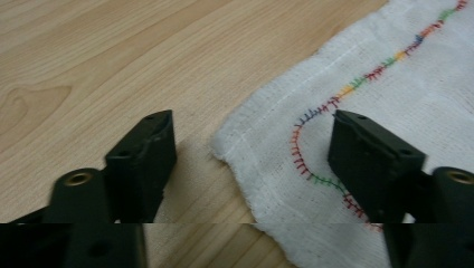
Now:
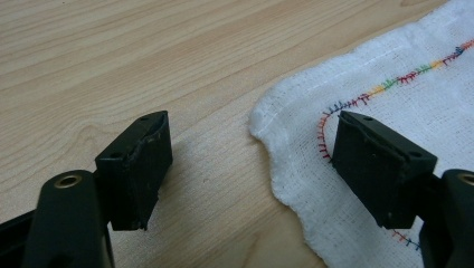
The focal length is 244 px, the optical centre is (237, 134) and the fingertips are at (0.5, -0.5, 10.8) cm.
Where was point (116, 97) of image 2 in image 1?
[40, 61]
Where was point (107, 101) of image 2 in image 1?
[31, 65]
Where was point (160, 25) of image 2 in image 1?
out of view
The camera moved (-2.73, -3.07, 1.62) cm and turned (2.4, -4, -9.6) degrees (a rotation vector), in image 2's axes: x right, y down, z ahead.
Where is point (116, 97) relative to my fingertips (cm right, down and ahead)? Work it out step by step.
In image 1: (40, 61)
Lens distortion: small
Without the rotation = (40, 61) rotated by (-2.4, 4, 9.6) degrees = (82, 47)
Disparity in y = 47 - 97 = -50 px
Pixels from centre = 47 - 134 = -87 px
Depth = (focal length * move down - pixels from centre * move ahead) / disparity = (244 * (-3.07) - (-87) * 1.62) / (-50) = (-749.08 - (-140.94)) / (-50) = -608.14 / (-50) = 12.2 cm
Right of the camera = (x - centre x) * depth / focal length = (116 - 237) * 12.2 / 244 = -6.0 cm
Down from the camera = (y - centre y) * depth / focal length = (97 - 134) * 12.2 / 244 = -1.8 cm
Offset = (right, down, depth) - fingertips = (-6.0, -1.8, 12.2) - (0.5, -0.5, 10.8) = (-6.5, -1.3, 1.4) cm
Between the fingers? no
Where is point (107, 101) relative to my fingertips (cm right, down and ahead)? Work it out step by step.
In image 1: (31, 65)
Lens distortion: small
Without the rotation = (31, 65) rotated by (-2.4, 4, 9.6) degrees = (73, 49)
Disparity in y = 49 - 101 = -52 px
Pixels from centre = 49 - 134 = -85 px
Depth = (focal length * move down - pixels from centre * move ahead) / disparity = (244 * (-3.07) - (-85) * 1.62) / (-52) = (-749.08 - (-137.7)) / (-52) = -611.38 / (-52) = 11.8 cm
Right of the camera = (x - centre x) * depth / focal length = (107 - 237) * 11.8 / 244 = -6.3 cm
Down from the camera = (y - centre y) * depth / focal length = (101 - 134) * 11.8 / 244 = -1.6 cm
Offset = (right, down, depth) - fingertips = (-6.3, -1.6, 11.8) - (0.5, -0.5, 10.8) = (-6.8, -1.1, 1.0) cm
Between the fingers? no
